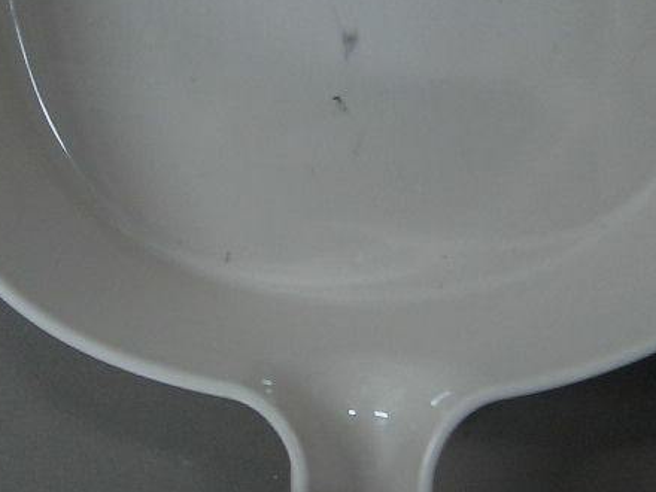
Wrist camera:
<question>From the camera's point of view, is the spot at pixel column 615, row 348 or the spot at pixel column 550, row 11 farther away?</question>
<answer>Looks like the spot at pixel column 550, row 11.</answer>
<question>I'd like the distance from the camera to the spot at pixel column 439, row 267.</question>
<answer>192 millimeters from the camera.</answer>
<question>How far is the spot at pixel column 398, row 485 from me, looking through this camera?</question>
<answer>About 145 millimeters.</answer>
